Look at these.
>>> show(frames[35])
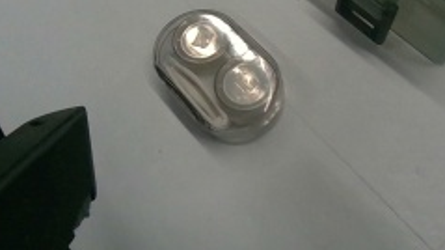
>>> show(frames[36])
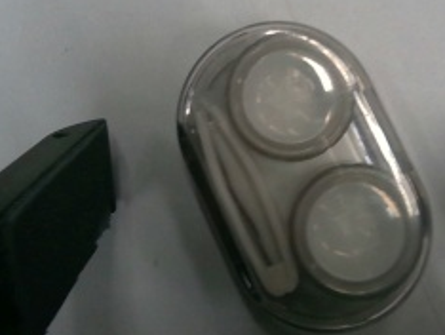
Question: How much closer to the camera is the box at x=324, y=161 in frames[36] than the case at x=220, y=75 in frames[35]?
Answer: 8.5 cm

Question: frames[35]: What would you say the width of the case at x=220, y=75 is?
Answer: 4.0 cm

